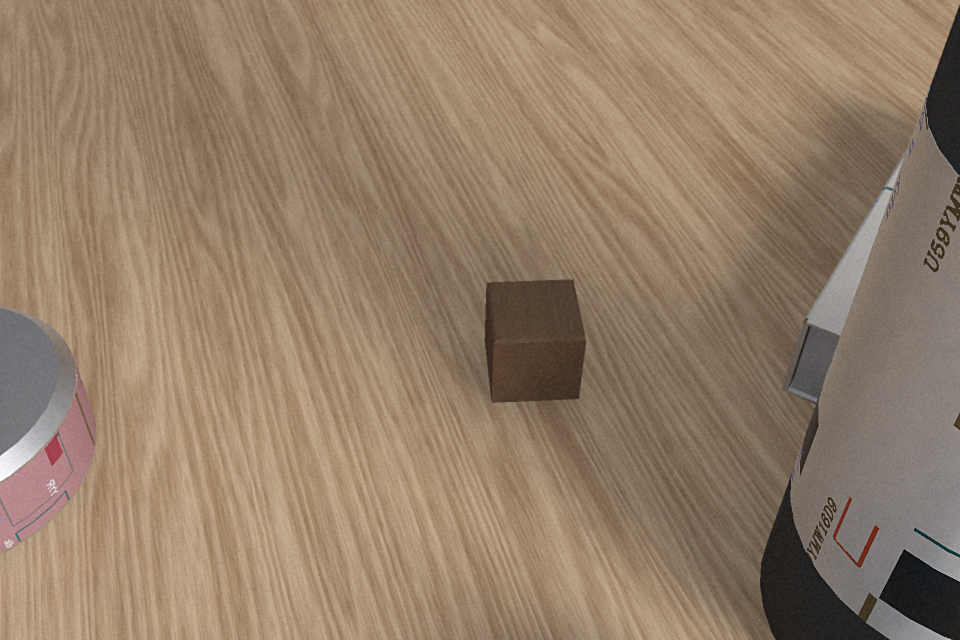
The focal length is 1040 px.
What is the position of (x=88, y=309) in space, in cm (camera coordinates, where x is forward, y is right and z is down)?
(38.0, -14.3, -0.4)

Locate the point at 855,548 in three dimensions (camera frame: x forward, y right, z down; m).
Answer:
(0.241, 0.087, 0.053)

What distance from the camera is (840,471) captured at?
0.785ft

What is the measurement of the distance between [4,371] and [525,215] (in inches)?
8.12

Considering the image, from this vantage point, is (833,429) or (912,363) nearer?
(912,363)

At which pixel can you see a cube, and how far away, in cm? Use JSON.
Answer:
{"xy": [534, 340], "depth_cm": 33.1}

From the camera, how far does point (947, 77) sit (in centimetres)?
18.7

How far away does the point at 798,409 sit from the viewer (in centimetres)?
35.1

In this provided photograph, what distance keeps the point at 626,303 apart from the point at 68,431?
0.20 meters

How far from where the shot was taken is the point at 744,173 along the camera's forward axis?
1.478ft

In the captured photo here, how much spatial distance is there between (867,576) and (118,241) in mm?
300

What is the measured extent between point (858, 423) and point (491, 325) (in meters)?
0.14

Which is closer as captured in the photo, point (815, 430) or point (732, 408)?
point (815, 430)

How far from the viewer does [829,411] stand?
245 millimetres

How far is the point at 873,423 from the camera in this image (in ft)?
0.73

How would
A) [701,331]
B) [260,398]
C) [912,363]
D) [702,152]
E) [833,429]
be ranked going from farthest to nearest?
1. [702,152]
2. [701,331]
3. [260,398]
4. [833,429]
5. [912,363]

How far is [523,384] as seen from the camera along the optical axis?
344 mm

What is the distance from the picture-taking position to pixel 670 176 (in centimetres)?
44.8
